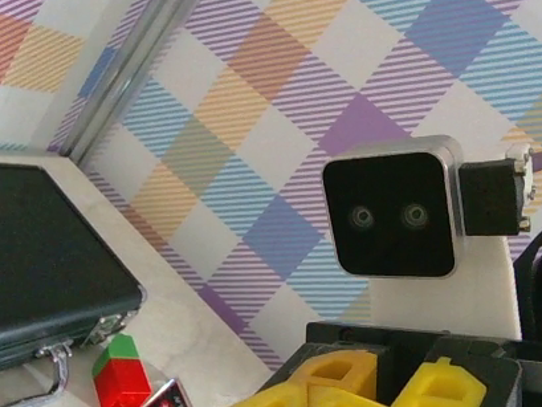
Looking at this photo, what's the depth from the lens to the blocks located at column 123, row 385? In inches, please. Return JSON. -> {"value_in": 18.1}
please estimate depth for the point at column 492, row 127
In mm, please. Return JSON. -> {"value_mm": 616}
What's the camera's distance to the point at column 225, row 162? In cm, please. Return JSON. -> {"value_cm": 75.9}
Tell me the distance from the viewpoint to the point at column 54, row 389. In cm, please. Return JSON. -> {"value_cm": 43.9}
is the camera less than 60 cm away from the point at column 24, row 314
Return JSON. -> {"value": true}
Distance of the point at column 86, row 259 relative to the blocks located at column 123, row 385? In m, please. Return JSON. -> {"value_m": 0.127}
